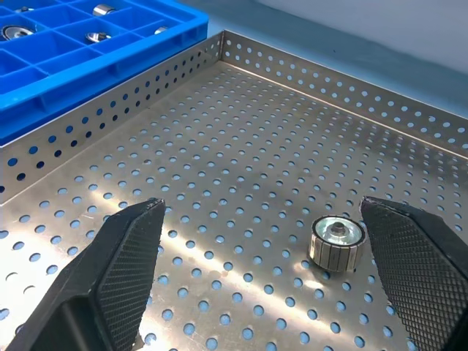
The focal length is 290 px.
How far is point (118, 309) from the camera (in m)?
0.065
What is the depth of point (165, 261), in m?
0.206
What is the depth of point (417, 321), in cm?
7.2
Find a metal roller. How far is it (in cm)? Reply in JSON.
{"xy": [338, 238], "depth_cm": 20.5}
